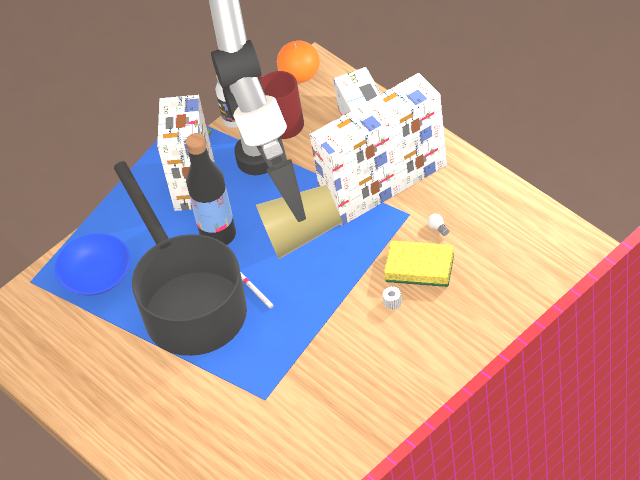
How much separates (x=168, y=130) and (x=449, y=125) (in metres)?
1.249

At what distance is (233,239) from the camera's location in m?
3.254

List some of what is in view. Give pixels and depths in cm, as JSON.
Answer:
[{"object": "sponge", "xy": [419, 263], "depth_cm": 314.7}, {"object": "pot", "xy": [185, 285], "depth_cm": 320.0}]

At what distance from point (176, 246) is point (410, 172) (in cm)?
40.6

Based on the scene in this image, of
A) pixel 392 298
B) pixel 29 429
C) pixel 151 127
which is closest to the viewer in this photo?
pixel 392 298

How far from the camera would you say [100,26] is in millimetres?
4643

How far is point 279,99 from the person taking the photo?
10.841 ft

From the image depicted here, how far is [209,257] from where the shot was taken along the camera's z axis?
3178 millimetres

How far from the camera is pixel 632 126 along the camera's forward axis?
167.96 inches

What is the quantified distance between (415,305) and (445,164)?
0.947 feet

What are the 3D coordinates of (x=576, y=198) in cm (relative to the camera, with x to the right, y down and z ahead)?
(53.5, -8.7, 416.0)

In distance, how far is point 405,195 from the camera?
10.737 feet

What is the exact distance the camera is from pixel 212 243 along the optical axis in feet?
10.315

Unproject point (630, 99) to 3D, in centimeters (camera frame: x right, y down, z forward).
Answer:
(67.2, -30.4, 431.5)

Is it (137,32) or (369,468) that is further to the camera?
(137,32)

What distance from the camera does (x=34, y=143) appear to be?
4.434 m

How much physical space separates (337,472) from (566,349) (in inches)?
15.61
